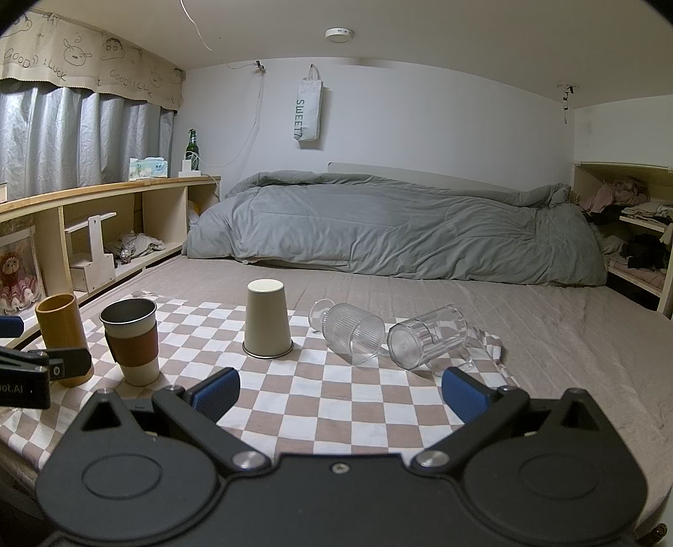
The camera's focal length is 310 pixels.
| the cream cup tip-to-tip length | 121 mm. |
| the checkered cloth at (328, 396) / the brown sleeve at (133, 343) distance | 261 mm. |
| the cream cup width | 66 mm. |
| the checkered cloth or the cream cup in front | The checkered cloth. |
